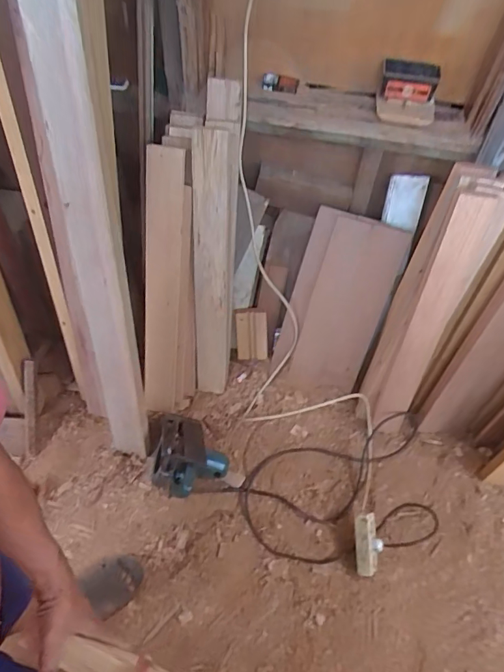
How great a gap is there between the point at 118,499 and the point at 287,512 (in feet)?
1.652

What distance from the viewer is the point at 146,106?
1165 millimetres

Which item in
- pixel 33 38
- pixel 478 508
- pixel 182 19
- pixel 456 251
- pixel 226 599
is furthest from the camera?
pixel 478 508

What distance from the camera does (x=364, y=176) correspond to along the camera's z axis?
1302 millimetres

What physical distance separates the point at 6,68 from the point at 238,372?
1.084m

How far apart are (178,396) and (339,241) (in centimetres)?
73.2

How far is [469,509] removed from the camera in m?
1.359

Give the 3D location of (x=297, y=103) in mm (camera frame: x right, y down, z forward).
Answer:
(118, -600, 1139)

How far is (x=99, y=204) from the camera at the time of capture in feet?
2.865

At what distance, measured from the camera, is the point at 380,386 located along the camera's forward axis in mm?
1429

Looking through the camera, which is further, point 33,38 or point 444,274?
point 444,274

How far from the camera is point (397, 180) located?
1324 millimetres

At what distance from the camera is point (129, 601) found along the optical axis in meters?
1.188

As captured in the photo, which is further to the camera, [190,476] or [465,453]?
[465,453]

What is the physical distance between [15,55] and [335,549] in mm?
1379

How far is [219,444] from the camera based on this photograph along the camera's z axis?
1.416m

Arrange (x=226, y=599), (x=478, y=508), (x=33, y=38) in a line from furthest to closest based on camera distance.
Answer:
1. (x=478, y=508)
2. (x=226, y=599)
3. (x=33, y=38)

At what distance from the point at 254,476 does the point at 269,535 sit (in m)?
0.169

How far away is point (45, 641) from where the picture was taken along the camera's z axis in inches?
21.83

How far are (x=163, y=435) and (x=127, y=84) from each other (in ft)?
3.177

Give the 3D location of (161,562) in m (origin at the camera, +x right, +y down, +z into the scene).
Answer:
(-0.256, 0.639, 1.245)

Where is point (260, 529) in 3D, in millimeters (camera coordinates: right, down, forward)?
(26, 565, 1293)

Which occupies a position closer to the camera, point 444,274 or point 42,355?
point 444,274
